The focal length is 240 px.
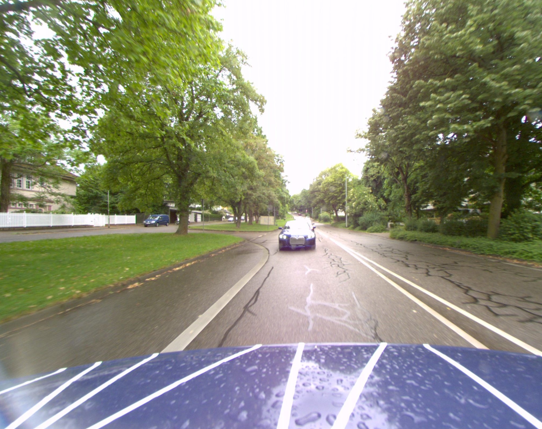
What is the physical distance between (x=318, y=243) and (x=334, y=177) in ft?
91.2

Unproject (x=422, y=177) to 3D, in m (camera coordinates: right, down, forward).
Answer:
(15.40, -3.75, 22.92)

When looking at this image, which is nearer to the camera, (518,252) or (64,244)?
(518,252)

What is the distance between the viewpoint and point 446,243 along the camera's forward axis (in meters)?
11.5

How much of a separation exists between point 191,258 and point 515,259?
12353 millimetres

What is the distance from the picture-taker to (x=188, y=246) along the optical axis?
13.6m

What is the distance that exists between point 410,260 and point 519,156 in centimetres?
1252

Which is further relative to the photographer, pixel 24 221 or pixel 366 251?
pixel 24 221

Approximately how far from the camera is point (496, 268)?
28.3ft

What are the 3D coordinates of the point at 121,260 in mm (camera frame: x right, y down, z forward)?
(-5288, 1688, 9576)

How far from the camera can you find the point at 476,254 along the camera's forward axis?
31.0 feet

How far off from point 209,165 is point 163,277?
9428 millimetres

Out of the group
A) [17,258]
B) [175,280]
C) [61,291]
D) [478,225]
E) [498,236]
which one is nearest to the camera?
[61,291]

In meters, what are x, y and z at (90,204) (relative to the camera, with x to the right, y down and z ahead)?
(-23.16, -1.29, 35.34)

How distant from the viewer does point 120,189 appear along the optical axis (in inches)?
784

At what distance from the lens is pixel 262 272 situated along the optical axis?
312 inches

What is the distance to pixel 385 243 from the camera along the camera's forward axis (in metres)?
14.5

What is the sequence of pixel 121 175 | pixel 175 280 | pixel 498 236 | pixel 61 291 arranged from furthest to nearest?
pixel 121 175
pixel 498 236
pixel 175 280
pixel 61 291

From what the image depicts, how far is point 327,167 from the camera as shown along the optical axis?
51.7 metres

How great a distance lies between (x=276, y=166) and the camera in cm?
3215

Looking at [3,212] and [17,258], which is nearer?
[17,258]

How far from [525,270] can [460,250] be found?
3.18 meters

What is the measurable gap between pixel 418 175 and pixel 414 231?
10.3 metres
